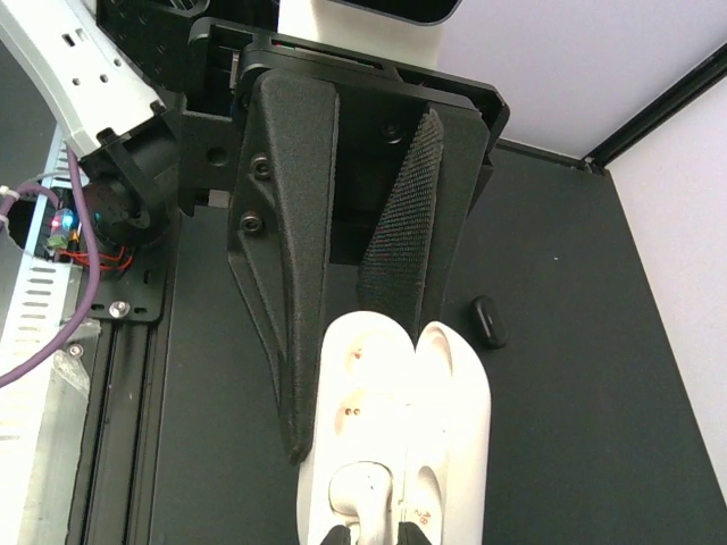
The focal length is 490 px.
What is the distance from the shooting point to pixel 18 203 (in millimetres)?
446

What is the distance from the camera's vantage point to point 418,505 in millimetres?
110

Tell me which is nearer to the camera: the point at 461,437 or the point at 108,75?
the point at 461,437

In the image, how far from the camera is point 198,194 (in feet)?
0.533

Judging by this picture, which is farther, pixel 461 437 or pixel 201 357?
pixel 201 357

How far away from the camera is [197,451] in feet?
1.386

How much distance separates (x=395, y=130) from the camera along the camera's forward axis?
0.470ft

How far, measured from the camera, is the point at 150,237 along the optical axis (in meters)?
0.453

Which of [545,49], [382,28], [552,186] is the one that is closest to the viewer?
[382,28]

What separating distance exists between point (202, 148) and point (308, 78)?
41 millimetres

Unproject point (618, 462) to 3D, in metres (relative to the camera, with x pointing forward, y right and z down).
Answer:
(0.606, 0.317, 0.236)

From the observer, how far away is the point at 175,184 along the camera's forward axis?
1.238ft

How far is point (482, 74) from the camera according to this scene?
72.6 cm

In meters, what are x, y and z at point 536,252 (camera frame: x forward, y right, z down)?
(0.712, 0.251, -0.029)

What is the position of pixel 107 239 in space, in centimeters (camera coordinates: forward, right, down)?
(44.1, -23.1, -3.0)

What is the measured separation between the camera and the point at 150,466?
15.83 inches

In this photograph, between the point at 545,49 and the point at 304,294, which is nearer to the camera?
the point at 304,294

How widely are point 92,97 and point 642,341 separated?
74.8cm

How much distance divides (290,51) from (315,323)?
0.073m

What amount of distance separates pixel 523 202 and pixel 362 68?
661 millimetres

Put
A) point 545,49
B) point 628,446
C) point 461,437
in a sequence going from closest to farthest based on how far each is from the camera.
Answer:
1. point 461,437
2. point 628,446
3. point 545,49

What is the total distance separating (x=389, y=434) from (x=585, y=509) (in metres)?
0.556

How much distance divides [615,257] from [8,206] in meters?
0.802
